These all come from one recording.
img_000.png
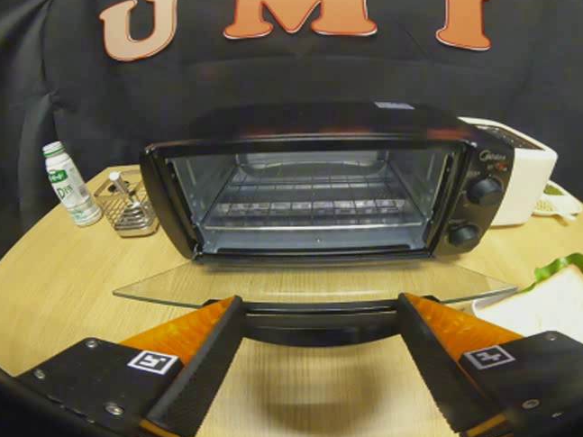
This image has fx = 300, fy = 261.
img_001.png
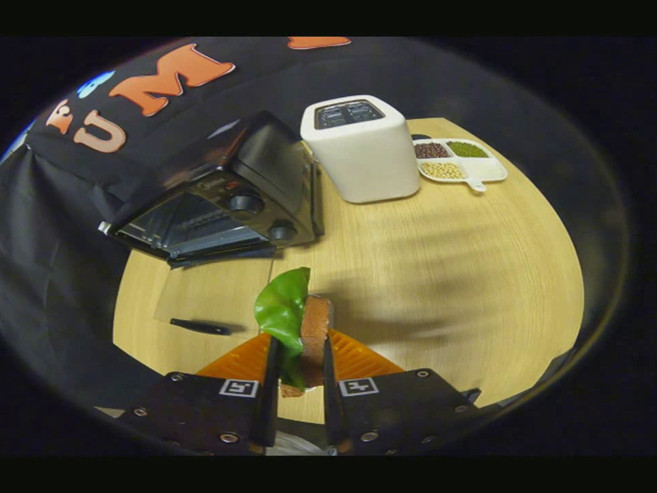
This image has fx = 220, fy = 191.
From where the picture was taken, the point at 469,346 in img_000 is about 9 cm away.
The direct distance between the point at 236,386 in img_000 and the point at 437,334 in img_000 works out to 22 cm.
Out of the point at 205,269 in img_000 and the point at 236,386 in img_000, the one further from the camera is the point at 205,269 in img_000.
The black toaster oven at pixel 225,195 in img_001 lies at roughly 20 cm from the camera.
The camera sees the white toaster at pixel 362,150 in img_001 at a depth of 23 cm.
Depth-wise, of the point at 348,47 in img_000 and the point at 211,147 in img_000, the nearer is the point at 211,147 in img_000.
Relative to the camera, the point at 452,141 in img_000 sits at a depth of 24 cm.
